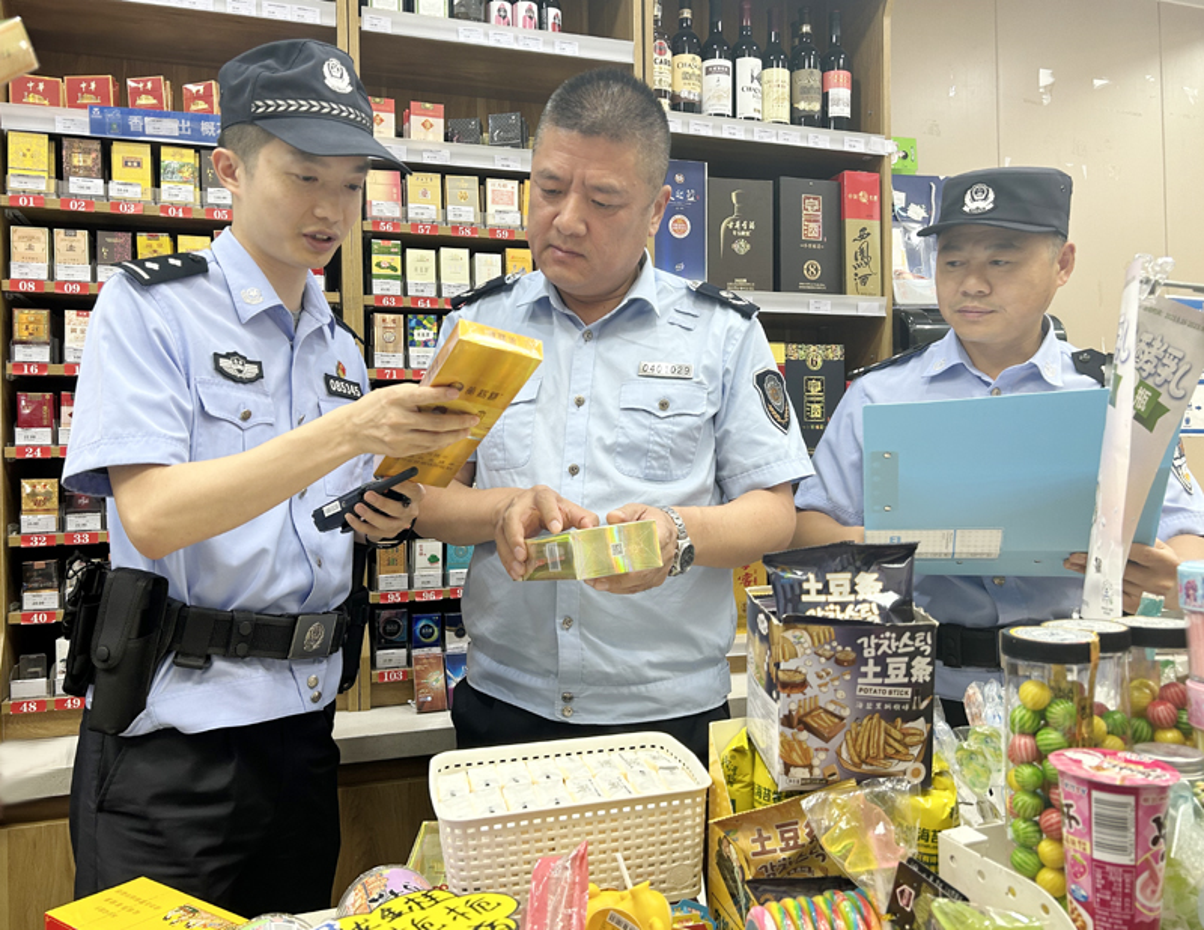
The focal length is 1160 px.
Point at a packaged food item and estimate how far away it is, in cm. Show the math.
Position in the image: (1042, 732)
Opposite edges: (1030, 876), (1054, 629)
Size in pixels = √((1054 - 1030)² + (876 - 629)²) = 248 px
Real size ≈ 19.5 cm
Distance from the camera = focal length × real size / size in pixels = 1160 × 19.5 / 248 = 91.2 cm
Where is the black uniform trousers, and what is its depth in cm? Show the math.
Position in the image: (533, 727)
Opposite edges: (452, 718), (729, 718)
Size in pixels = 729 - 452 = 277 px
Real size ≈ 34.9 cm
Distance from the camera = focal length × real size / size in pixels = 1160 × 34.9 / 277 = 146.2 cm
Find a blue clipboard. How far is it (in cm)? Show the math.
Position in the image: (994, 479)
Opposite edges: (864, 479), (1165, 482)
Size in pixels = √((1165 - 864)² + (482 - 479)²) = 301 px
Real size ≈ 33.2 cm
Distance from the camera = focal length × real size / size in pixels = 1160 × 33.2 / 301 = 127.9 cm
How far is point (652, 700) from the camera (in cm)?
142.8
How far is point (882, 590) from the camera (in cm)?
104.9
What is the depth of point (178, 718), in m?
1.270
